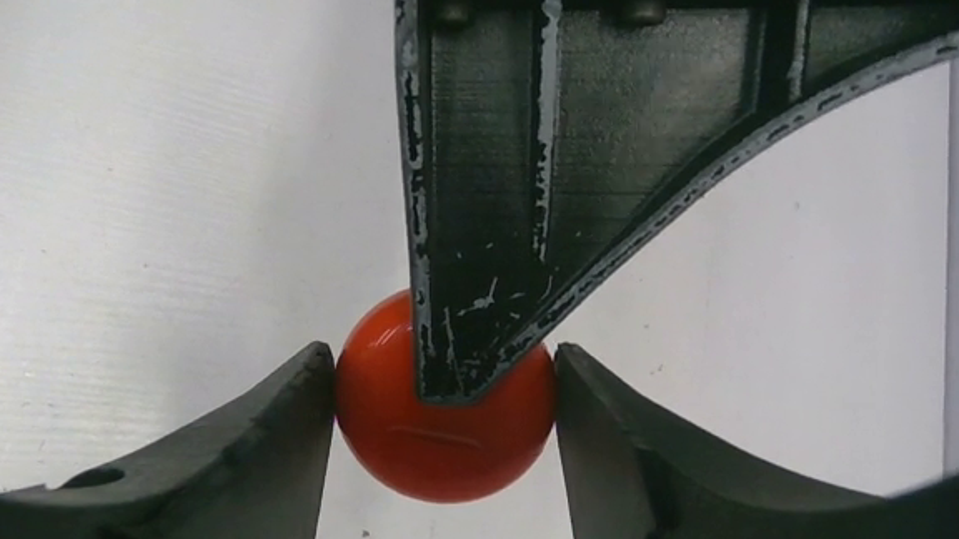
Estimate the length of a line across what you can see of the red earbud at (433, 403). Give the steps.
True size ≈ 4.8 cm
Endpoints: (337, 365), (544, 448)
Size in the image = √((544 − 337)² + (448 − 365)²) = 223 px
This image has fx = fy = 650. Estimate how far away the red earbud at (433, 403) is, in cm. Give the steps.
Distance = focal length × true size ÷ size in the image = 650 × 4.8 ÷ 223 = 14.0 cm
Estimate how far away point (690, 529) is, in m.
0.068
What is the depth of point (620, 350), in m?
0.401
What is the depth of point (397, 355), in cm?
13.2
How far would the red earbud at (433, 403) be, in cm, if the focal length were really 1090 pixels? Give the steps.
Distance = focal length × true size ÷ size in the image = 1090 × 4.8 ÷ 223 = 23.5 cm
